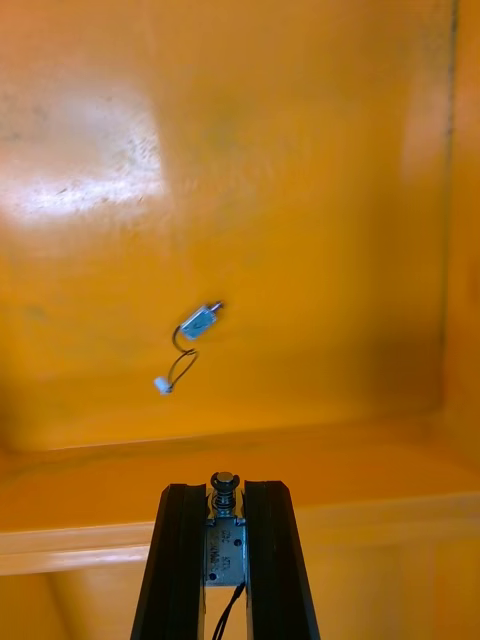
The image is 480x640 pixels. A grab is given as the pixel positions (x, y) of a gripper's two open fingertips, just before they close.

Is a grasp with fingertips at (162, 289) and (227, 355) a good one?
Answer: Yes

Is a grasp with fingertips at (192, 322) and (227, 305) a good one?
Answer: No

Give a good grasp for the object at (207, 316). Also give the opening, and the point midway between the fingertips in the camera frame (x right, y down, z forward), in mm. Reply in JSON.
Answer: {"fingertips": [[183, 298], [220, 336]], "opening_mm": 33, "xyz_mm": [-17, 4, 239]}

